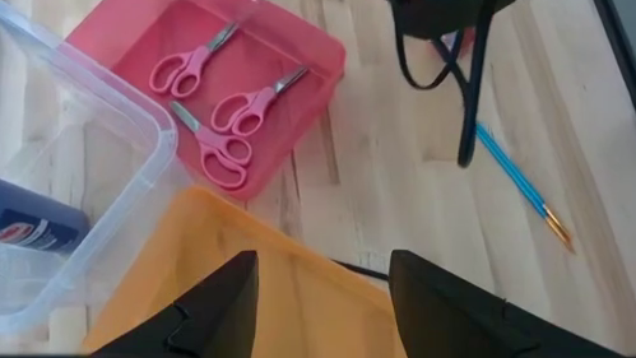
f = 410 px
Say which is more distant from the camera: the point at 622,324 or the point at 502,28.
the point at 502,28
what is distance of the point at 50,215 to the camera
13.8 inches
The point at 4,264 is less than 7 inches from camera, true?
no
